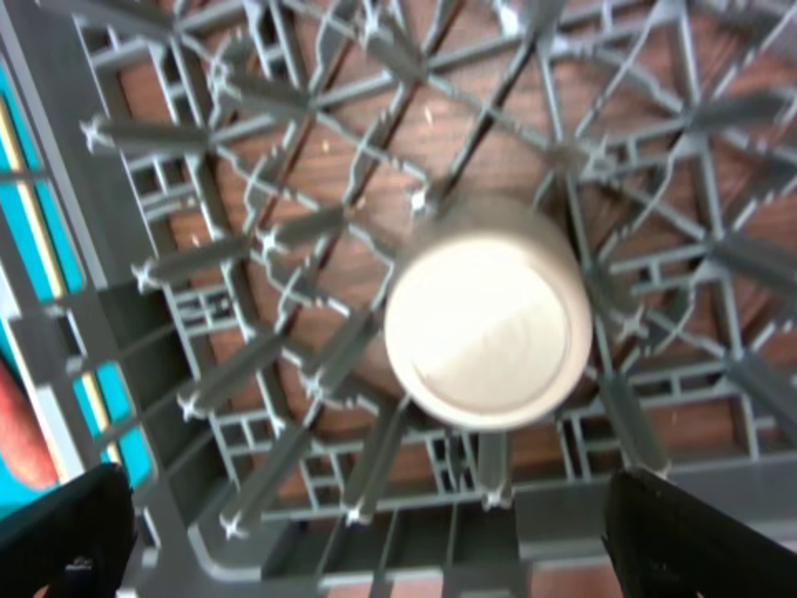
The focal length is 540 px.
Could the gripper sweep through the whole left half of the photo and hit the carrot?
yes
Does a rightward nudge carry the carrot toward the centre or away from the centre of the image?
toward the centre
